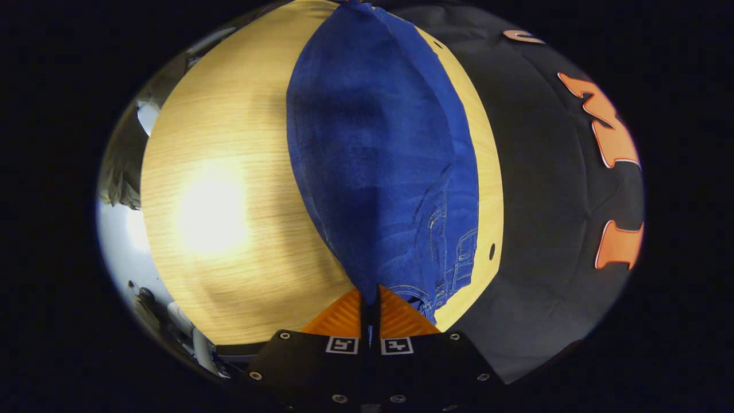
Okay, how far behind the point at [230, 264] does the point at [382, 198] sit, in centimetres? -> 5.8 cm, approximately.
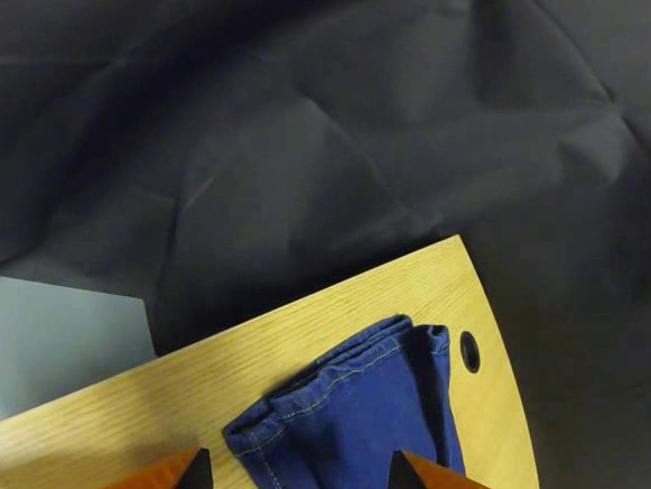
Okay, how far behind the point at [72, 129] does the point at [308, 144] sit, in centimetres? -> 17.6 cm, approximately.
